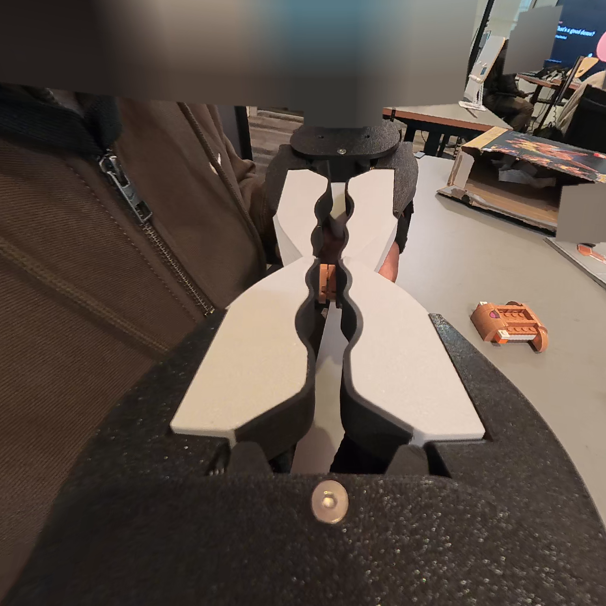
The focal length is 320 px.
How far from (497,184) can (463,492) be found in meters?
0.744

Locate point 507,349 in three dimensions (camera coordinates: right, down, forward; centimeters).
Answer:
(20.3, 4.3, 29.8)

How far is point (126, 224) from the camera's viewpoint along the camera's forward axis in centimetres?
16.6

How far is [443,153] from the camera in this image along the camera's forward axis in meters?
2.651

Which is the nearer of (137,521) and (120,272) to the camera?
(137,521)

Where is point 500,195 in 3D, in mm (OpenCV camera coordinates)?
(394, -215, 576)

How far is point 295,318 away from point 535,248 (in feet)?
1.652

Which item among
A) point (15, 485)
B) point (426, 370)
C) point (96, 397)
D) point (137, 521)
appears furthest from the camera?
point (96, 397)

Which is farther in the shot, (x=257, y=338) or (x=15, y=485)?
(x=15, y=485)

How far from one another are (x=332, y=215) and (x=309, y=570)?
190 mm

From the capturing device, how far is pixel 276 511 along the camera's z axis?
5.2 cm

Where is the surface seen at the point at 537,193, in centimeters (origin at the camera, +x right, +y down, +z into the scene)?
(49.2, -23.0, 60.1)

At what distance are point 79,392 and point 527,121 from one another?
464.0cm

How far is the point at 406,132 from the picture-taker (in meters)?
2.429

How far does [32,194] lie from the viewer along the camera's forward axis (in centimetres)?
13.3

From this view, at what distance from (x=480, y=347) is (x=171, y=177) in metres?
0.297

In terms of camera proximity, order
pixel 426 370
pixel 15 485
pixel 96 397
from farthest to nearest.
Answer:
pixel 96 397
pixel 15 485
pixel 426 370

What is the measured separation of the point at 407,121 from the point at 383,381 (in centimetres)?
193.5

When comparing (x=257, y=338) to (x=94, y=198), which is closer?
(x=257, y=338)

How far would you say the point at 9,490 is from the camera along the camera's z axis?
0.383ft

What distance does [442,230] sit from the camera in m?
0.464

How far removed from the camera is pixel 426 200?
539 mm

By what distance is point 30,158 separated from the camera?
133mm
